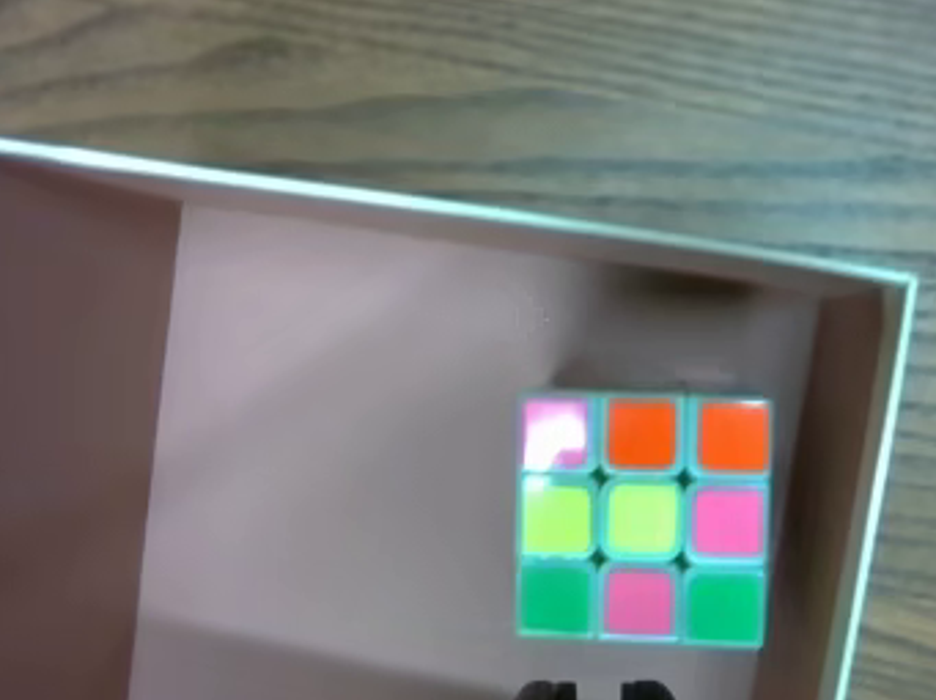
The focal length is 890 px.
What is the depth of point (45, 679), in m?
0.23
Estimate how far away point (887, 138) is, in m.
0.24
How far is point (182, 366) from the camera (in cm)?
26.2
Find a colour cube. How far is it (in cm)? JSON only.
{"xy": [646, 465], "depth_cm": 19.3}
